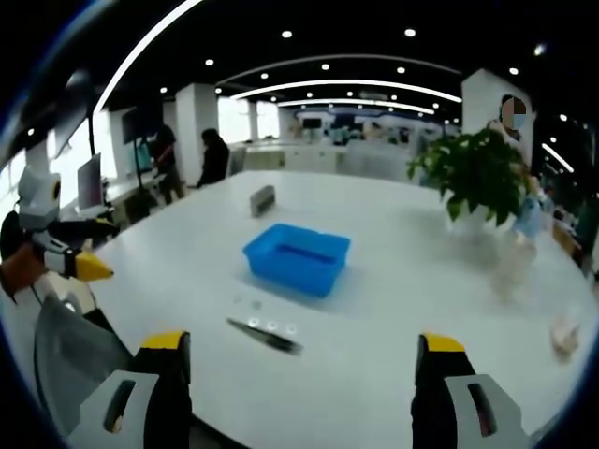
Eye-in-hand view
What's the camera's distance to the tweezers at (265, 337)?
25.3 centimetres from the camera.
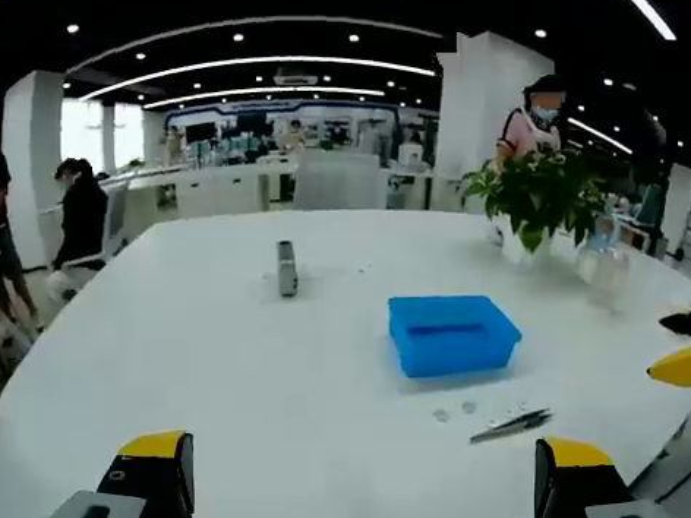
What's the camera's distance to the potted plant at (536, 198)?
58.6 centimetres from the camera.
